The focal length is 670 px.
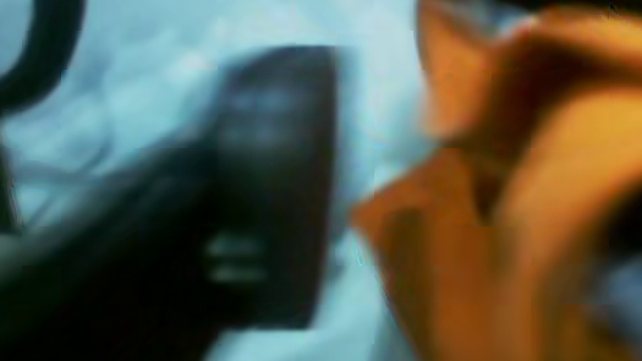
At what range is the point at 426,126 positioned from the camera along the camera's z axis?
21.6cm

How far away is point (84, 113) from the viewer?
0.884 ft

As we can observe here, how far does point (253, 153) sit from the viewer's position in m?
0.088

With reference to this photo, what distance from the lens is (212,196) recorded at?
8.8cm

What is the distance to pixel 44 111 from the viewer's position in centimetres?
27.7

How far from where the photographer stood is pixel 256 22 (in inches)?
9.91

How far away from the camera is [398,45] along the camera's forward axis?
0.227 metres

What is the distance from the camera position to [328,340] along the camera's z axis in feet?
0.698
